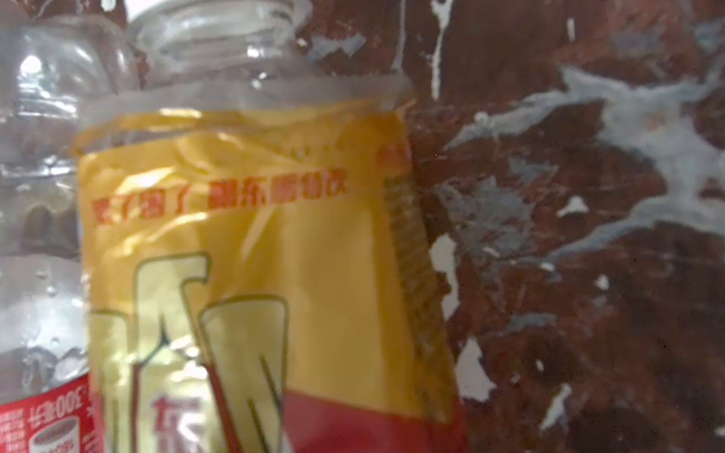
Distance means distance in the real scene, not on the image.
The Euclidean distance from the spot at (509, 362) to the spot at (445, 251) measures 24 millimetres.
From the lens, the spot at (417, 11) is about 109 millimetres away.
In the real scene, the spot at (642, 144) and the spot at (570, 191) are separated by 14 millimetres, point to point.
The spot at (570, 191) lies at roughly 104 millimetres from the camera.
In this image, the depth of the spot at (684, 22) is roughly 95 millimetres.
